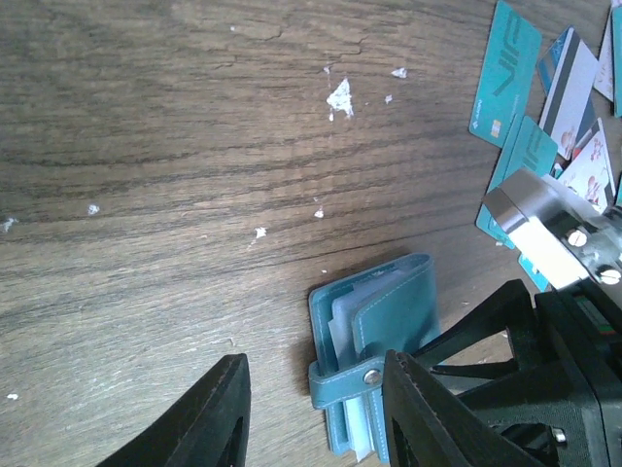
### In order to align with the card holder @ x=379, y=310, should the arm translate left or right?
right

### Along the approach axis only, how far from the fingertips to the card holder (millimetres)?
approximately 89 mm

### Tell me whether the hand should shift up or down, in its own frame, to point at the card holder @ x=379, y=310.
down

